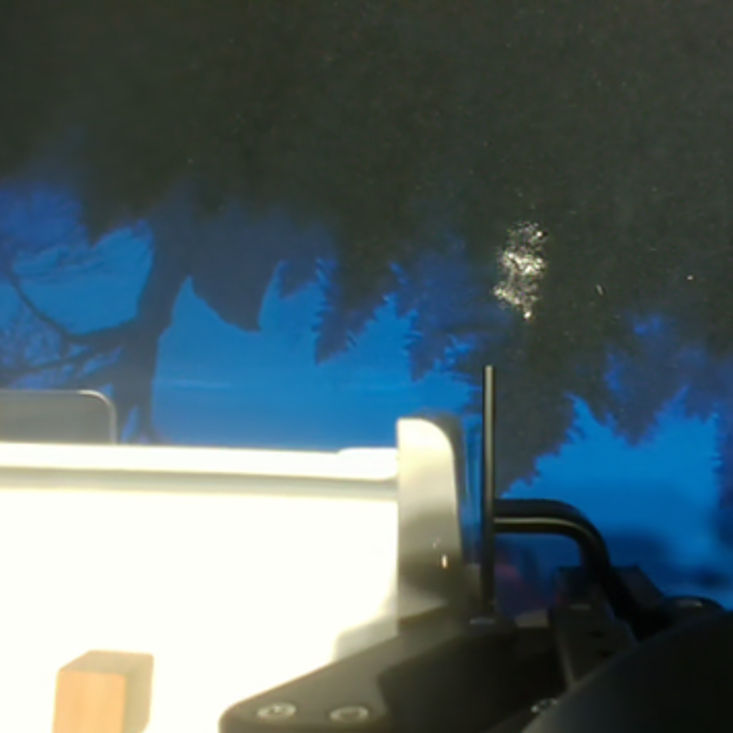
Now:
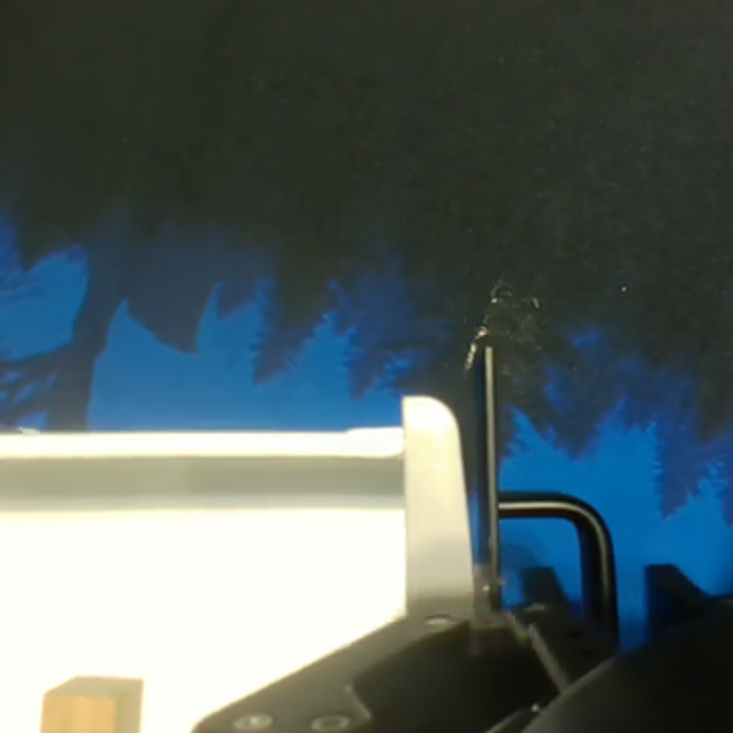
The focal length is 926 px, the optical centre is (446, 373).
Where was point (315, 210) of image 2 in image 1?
[378, 190]
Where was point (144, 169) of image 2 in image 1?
[207, 144]
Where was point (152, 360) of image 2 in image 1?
[216, 338]
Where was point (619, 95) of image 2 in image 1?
[692, 76]
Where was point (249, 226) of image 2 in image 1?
[312, 205]
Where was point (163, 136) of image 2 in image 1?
[226, 110]
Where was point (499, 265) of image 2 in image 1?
[564, 251]
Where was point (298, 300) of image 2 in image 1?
[360, 281]
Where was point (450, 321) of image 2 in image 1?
[512, 305]
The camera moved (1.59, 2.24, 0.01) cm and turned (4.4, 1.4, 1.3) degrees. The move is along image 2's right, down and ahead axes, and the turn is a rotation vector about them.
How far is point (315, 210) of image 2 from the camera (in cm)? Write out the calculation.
In image 1: (378, 190)
Lens distortion: small
Without the rotation = (378, 190) rotated by (-4.4, -1.4, -1.3) degrees = (353, 264)
Shift in y = 264 - 210 = 54 px
Pixels from centre = 264 - 373 = -109 px
Depth = (focal length · move down - pixels from centre · move ahead) / shift = (926 · 2.24 - (-109) · 0.01) / 54 = (2074.24 - (-1.09)) / 54 = 2075.33 / 54 = 38.4 cm
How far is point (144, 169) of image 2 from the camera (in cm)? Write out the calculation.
In image 1: (207, 144)
Lens distortion: small
Without the rotation = (207, 144) rotated by (-4.4, -1.4, -1.3) degrees = (182, 223)
Shift in y = 223 - 169 = 54 px
Pixels from centre = 223 - 373 = -150 px
Depth = (focal length · move down - pixels from centre · move ahead) / shift = (926 · 2.24 - (-150) · 0.01) / 54 = (2074.24 - (-1.5)) / 54 = 2075.74 / 54 = 38.4 cm
